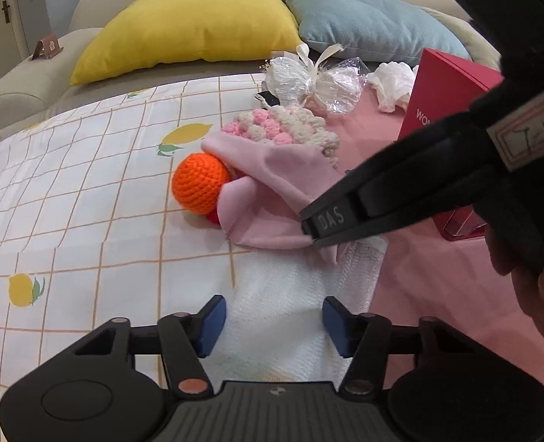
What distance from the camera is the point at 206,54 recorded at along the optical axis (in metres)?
0.409

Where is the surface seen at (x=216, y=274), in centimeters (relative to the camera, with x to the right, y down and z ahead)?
(-3.7, 3.5, 18.1)

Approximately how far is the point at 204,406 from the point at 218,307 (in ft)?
0.262

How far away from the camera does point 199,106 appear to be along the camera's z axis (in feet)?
1.064

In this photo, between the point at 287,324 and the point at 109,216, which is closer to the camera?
the point at 287,324

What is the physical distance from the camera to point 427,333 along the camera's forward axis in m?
0.078

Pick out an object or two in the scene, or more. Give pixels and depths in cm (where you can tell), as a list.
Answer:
- orange crocheted ball (199, 182): 17.9 cm
- lemon-print sheet (85, 172): 25.3 cm
- white mesh cloth (295, 282)

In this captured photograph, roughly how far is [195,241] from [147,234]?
41 millimetres

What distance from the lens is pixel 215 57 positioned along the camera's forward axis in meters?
0.420

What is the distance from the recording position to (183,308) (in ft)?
0.541

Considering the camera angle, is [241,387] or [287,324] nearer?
[241,387]

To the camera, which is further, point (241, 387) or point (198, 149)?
point (198, 149)

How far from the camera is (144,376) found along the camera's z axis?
0.190 feet

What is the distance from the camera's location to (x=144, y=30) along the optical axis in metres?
0.374

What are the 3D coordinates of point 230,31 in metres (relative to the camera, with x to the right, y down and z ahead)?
(-0.068, -0.310, 0.383)

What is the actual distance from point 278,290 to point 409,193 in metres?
0.125

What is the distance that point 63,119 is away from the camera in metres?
0.339

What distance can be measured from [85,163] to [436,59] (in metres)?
0.354
